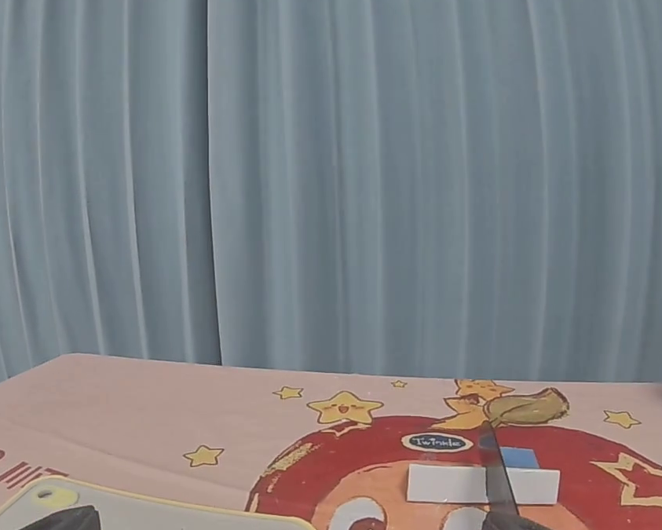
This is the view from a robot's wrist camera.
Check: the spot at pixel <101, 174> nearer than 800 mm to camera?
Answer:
no
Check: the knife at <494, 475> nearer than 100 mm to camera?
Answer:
no
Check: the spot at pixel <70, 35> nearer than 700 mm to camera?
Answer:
no
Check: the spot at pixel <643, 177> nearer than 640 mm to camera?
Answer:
no
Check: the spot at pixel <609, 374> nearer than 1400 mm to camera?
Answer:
yes
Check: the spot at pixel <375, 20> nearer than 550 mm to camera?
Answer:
no
